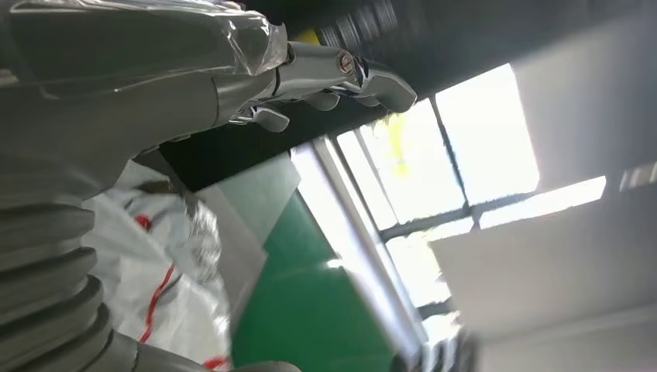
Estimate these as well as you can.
| the point at (498, 17) camera distance | 194 mm. |
